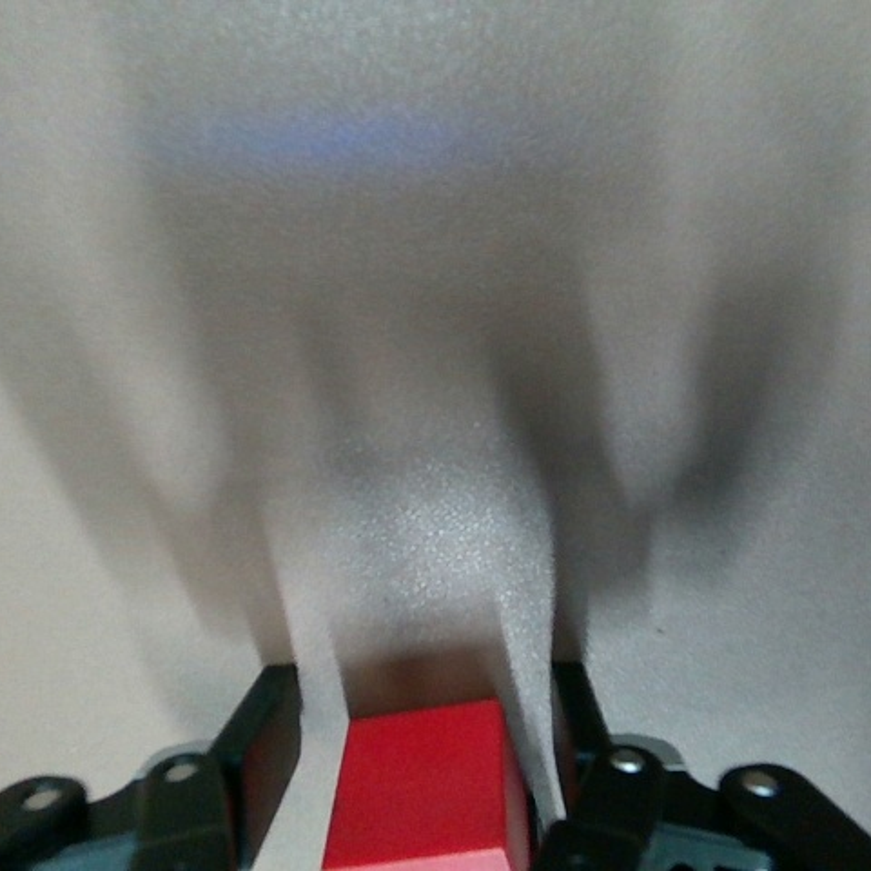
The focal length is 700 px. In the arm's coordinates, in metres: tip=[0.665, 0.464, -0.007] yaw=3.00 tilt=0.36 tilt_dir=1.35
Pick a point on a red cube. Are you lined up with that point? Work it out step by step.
Red cube: at (430, 793)
Where the gripper would land: (422, 693)
Gap right in the image ~ 0.004 m
Gap up in the image ~ 0.004 m
Image right, in the arm's axes = (cos(yaw), sin(yaw)) = (cos(3.00), sin(3.00)) = (-0.990, 0.141)
Image up, in the arm's axes = (-sin(yaw), cos(yaw)) = (-0.141, -0.990)
Move = gap right * image right + gap up * image up = 0.004 * (-0.990, 0.141) + 0.004 * (-0.141, -0.990) = (-0.005, -0.003) m
Target = tip + move = (0.665, 0.464) + (-0.005, -0.003) = (0.660, 0.461) m
Distance to move = sqrt((-0.005)**2 + (-0.003)**2) = 0.006 m
Lined up (within 0.02 m)? 0.006 < 0.02, so yes
